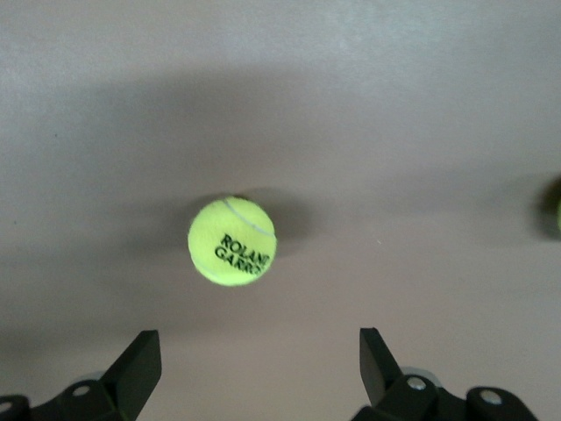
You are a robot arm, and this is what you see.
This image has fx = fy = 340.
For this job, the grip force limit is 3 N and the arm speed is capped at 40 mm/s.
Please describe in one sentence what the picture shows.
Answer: A bright yellow-green tennis ball with dark printed lettering rests on a plain greyish surface in front of two black gripper fingers, with part of another round object at the right edge.
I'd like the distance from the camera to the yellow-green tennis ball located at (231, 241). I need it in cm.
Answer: 23.8
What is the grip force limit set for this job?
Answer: 3 N
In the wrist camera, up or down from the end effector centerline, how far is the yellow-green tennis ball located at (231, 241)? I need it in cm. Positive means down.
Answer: -3.0
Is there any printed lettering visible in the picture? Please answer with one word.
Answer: Yes
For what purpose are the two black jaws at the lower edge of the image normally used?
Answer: Gripping and holding objects
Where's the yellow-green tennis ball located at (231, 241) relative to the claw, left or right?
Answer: left
